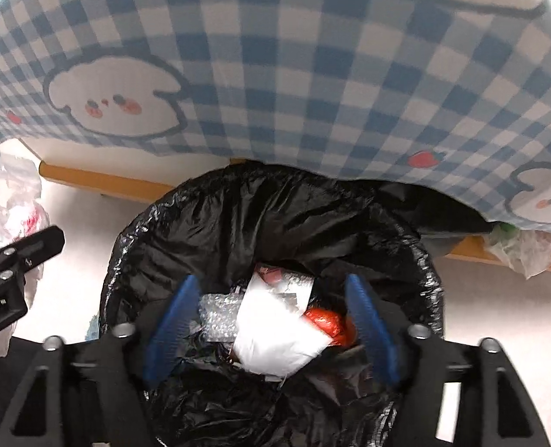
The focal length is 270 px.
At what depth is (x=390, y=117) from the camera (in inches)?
4.42

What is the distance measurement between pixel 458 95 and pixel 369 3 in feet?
0.18

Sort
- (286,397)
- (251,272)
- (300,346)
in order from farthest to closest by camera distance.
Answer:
(251,272) > (300,346) > (286,397)

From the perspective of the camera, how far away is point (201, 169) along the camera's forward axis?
9.46 inches

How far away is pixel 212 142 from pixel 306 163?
0.205ft

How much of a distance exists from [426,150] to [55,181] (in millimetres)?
521

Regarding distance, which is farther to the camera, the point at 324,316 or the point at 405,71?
the point at 324,316

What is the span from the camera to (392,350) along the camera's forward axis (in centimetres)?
7.1

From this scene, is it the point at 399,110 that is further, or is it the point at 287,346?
the point at 287,346

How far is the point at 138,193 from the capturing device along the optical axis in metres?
0.32

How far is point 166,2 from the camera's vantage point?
0.07 m

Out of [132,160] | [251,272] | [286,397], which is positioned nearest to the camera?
[132,160]

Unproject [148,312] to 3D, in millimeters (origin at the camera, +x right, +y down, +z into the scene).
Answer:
(-48, 34, 90)

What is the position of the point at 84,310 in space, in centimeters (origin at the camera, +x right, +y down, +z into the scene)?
(-38.7, 18.4, 42.4)

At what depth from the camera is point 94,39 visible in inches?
3.33

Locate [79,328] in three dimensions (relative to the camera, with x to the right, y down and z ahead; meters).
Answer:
(-0.400, 0.221, 0.411)

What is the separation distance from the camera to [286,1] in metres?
0.07

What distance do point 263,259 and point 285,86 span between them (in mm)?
288

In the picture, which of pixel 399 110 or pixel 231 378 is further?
pixel 231 378

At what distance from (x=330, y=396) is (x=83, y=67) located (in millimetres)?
355

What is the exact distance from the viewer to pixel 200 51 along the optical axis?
0.310 feet

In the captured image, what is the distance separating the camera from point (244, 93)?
11.7cm

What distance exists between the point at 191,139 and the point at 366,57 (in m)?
0.12
